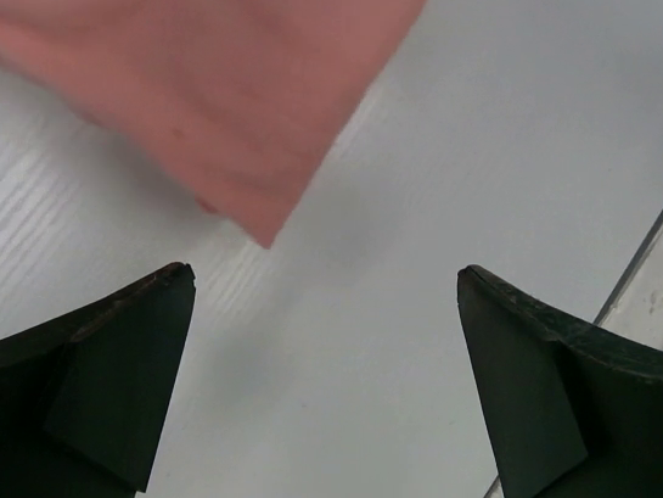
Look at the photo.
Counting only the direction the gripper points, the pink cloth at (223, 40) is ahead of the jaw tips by 83 mm.
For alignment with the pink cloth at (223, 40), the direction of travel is left.
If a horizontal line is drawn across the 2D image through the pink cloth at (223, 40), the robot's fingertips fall below it.
